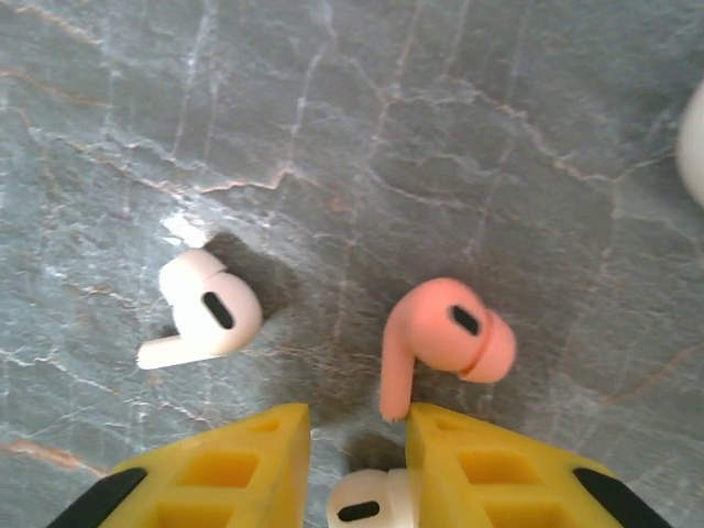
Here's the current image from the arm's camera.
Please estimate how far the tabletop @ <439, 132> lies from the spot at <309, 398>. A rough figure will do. Roughly 6 centimeters
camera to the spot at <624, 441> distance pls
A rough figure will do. Roughly 9 centimeters
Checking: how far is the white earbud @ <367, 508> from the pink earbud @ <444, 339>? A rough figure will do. Roughly 5 centimeters
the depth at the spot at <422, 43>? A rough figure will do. Roughly 7 centimeters
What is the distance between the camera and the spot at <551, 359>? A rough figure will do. Roughly 8 centimeters
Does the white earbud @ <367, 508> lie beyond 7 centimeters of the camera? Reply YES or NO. YES
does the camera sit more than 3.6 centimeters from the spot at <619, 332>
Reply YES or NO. YES
